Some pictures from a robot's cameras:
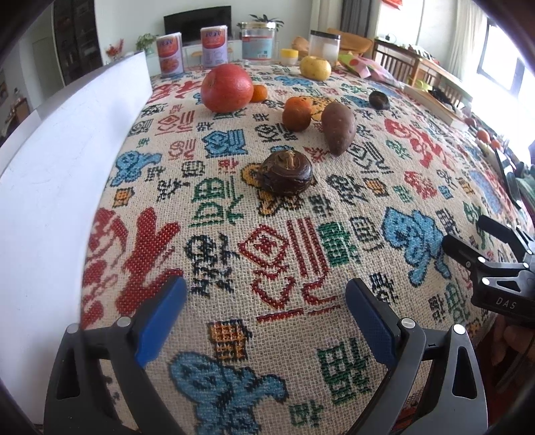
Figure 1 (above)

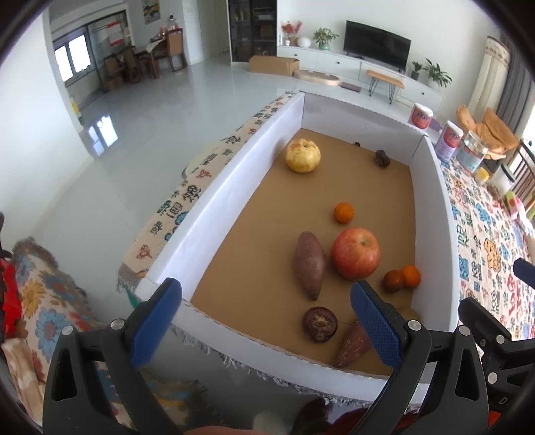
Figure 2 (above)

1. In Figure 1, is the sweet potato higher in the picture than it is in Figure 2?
Yes
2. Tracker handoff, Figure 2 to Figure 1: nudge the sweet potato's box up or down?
Up
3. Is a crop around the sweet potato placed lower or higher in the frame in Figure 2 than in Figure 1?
Lower
